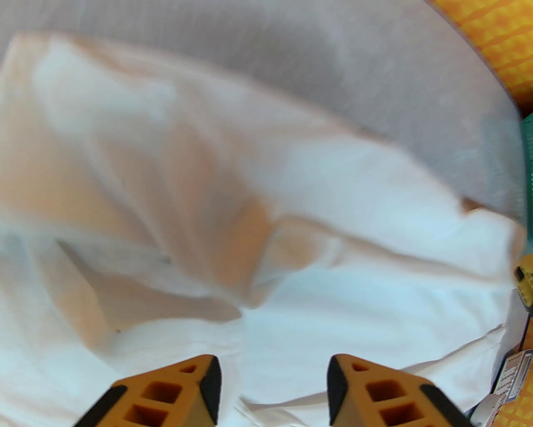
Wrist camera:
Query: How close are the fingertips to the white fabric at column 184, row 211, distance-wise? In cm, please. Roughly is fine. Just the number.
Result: 8
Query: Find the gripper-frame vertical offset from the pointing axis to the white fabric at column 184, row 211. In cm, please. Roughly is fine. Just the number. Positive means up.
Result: 2
